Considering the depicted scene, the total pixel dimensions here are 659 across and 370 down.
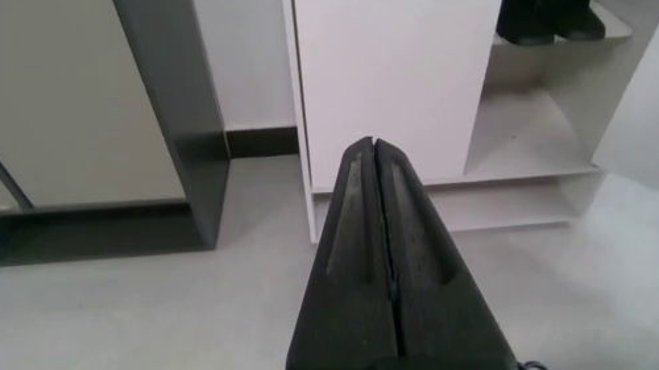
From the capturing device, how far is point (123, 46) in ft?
1.501

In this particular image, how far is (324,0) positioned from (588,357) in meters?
0.571

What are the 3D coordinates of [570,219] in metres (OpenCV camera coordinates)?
(0.398, 0.057, 0.708)

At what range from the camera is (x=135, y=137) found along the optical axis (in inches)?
21.26

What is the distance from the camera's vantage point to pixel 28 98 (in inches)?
19.52

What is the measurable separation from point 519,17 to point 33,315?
0.806 m

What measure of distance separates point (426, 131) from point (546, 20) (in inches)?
8.06

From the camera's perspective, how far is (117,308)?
650 mm

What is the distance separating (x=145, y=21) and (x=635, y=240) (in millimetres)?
799

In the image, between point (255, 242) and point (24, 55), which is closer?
point (24, 55)

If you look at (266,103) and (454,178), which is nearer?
(454,178)

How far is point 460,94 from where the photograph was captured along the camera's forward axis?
53.2 centimetres

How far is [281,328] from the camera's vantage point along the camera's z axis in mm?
622

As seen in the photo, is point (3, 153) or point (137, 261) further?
point (137, 261)

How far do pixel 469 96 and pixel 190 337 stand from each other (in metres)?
0.500

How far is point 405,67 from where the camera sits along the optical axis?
502mm

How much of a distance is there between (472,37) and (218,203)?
0.489 m

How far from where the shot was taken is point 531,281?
0.662m

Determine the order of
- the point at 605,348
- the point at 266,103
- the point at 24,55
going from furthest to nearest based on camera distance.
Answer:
the point at 266,103 → the point at 605,348 → the point at 24,55

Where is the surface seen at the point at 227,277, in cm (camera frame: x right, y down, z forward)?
(-15.9, 14.3, 68.1)

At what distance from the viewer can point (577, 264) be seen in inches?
26.81

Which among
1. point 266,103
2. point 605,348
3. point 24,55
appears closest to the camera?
point 24,55

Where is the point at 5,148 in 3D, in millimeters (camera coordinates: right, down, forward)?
(-404, -46, 543)
